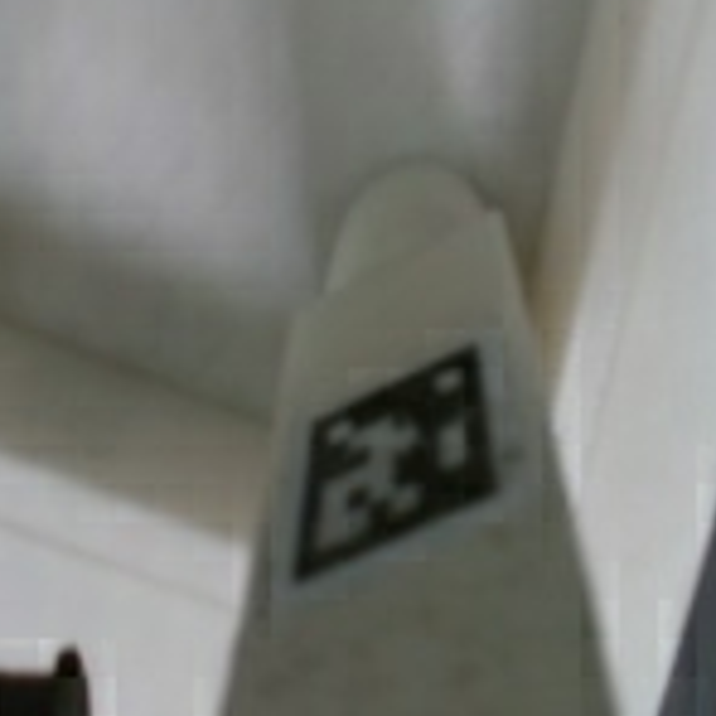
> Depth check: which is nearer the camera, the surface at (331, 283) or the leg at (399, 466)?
the leg at (399, 466)
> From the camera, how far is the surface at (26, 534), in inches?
5.0 inches
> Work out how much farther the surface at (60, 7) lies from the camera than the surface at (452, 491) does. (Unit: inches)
2.3 inches
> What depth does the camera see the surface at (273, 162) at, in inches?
5.4 inches
